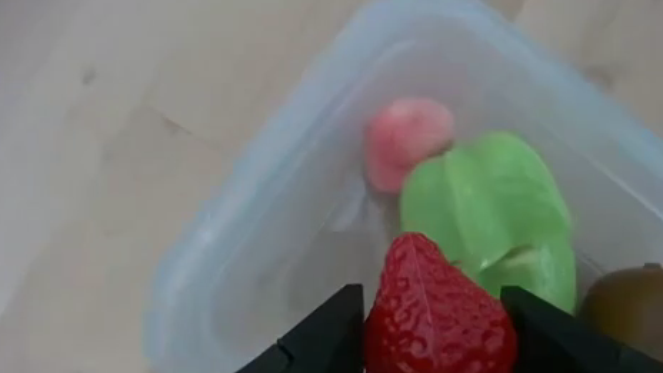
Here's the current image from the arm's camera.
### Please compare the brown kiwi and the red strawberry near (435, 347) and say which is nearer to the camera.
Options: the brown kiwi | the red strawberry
the red strawberry

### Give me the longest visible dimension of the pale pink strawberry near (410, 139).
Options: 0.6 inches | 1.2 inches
1.2 inches

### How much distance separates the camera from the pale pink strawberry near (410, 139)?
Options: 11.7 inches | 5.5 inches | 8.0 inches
5.5 inches

